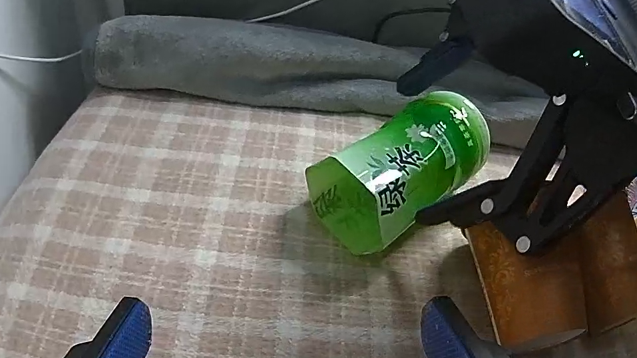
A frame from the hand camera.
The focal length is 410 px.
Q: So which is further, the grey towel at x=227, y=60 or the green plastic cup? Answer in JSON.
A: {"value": "grey towel"}
